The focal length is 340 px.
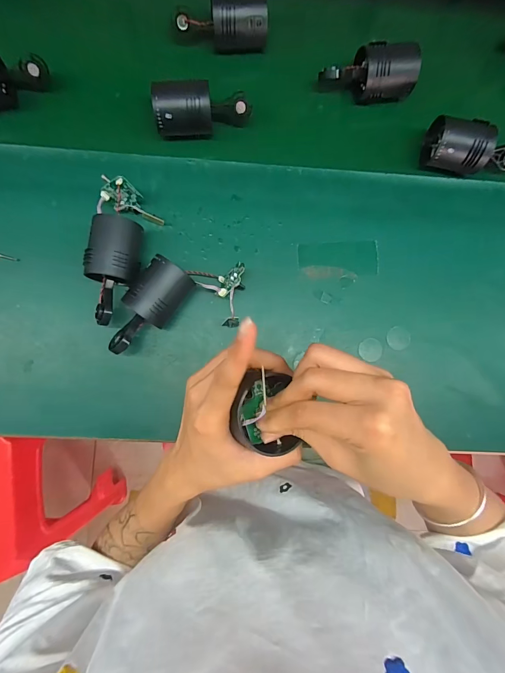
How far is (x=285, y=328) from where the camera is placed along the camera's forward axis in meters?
0.42

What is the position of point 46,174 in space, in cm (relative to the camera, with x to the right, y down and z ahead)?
(-25.3, -19.8, 42.2)

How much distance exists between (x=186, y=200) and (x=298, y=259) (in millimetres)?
156

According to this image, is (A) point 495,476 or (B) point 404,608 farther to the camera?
(A) point 495,476

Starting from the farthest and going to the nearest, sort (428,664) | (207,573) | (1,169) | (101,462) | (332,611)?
1. (101,462)
2. (1,169)
3. (207,573)
4. (332,611)
5. (428,664)

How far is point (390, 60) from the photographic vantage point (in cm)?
41.3

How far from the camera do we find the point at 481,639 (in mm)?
203

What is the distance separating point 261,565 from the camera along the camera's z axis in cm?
24.7

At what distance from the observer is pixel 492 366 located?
431mm

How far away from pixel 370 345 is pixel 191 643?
33.2cm

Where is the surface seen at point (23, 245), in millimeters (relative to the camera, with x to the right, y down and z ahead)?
(-274, -109, 411)

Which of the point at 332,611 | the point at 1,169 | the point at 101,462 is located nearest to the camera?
the point at 332,611

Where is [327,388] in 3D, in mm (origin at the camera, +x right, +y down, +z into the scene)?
(43, 30, 198)

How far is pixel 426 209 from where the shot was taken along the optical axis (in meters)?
0.44

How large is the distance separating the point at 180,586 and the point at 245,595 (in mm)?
45

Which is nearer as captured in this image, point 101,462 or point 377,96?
point 377,96

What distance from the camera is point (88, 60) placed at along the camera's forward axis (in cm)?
66.1

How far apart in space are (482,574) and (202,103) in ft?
1.69

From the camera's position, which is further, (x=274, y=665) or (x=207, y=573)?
(x=207, y=573)

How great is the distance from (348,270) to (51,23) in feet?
2.27

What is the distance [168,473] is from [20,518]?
59.2 centimetres

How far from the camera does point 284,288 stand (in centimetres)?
42.7

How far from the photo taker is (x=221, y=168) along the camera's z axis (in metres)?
0.43
